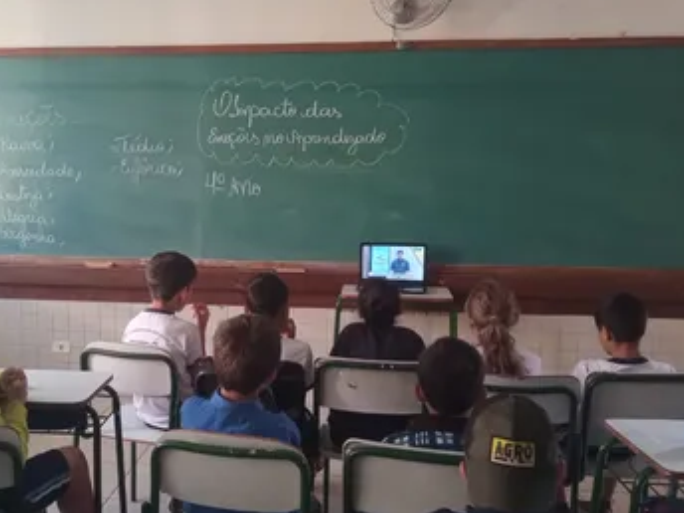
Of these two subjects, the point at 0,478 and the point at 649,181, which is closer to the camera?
the point at 0,478

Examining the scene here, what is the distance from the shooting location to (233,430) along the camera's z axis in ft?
7.19

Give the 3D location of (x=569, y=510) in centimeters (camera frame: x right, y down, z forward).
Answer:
(65, 73, 259)

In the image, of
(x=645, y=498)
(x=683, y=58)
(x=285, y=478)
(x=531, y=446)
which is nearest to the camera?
(x=531, y=446)

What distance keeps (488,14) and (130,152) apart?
196 cm

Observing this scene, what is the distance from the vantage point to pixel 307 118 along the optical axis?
15.0 feet

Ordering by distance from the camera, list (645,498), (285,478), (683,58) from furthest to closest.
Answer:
(683,58) > (645,498) > (285,478)

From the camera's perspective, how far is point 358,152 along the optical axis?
458 cm

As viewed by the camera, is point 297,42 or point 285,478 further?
point 297,42

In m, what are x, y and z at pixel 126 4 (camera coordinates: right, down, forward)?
(-1.14, -1.33, 4.57)

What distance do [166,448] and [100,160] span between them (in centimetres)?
300

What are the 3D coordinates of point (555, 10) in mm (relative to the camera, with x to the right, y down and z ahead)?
(1029, -1196, 4469)

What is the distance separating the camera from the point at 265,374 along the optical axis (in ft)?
7.38

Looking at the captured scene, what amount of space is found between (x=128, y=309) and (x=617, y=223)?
8.39 feet

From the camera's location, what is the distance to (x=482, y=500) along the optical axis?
160cm

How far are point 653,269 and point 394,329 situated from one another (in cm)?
199

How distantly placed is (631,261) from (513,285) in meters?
0.58

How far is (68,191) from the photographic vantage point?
15.3ft

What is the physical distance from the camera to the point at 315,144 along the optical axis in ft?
15.1

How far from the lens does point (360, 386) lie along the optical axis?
2755 millimetres

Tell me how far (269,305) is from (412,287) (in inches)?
54.3

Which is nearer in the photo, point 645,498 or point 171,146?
point 645,498

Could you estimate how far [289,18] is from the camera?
4.53 meters
